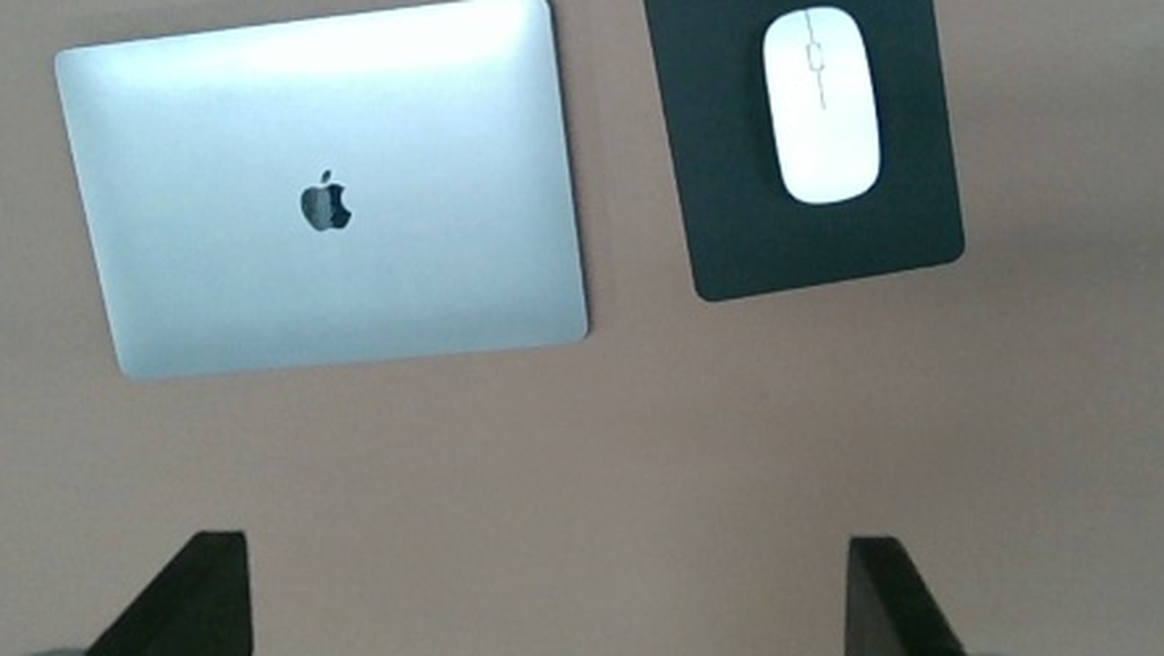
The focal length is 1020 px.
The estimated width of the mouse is 58 millimetres.
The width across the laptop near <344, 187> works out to 211 millimetres.
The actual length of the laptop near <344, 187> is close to 305 millimetres.
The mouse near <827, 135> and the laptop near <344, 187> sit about 289 millimetres from each other.
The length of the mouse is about 111 millimetres.
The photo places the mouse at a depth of 577 millimetres.
